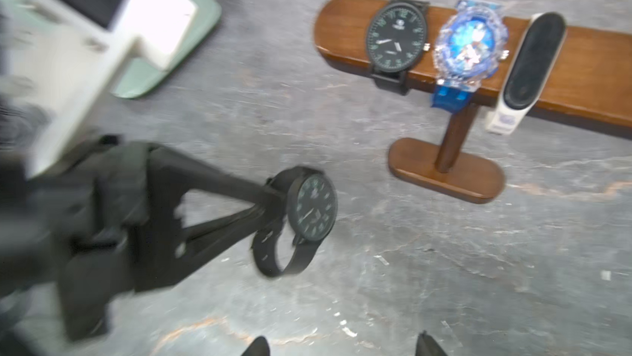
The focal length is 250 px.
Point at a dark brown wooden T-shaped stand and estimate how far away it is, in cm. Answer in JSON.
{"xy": [606, 91], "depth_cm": 13.5}
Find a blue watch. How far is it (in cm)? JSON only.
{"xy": [470, 52], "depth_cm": 14.5}
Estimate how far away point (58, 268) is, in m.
0.088
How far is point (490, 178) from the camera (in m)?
0.267
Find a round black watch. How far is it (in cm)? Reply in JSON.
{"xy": [397, 46], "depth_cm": 16.6}
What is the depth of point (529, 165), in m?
0.283
